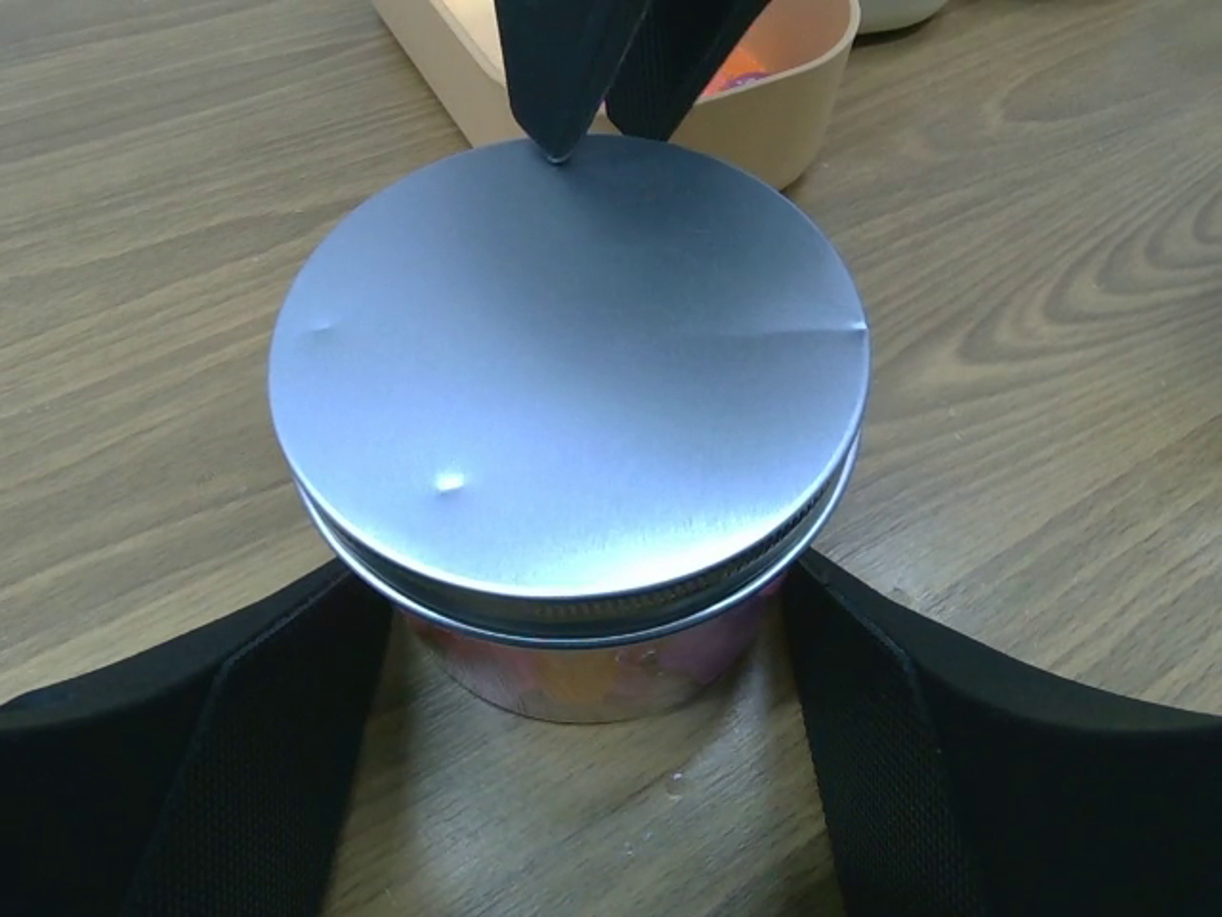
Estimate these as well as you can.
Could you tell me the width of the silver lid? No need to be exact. 76 millimetres.
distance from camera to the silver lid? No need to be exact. 94 millimetres.
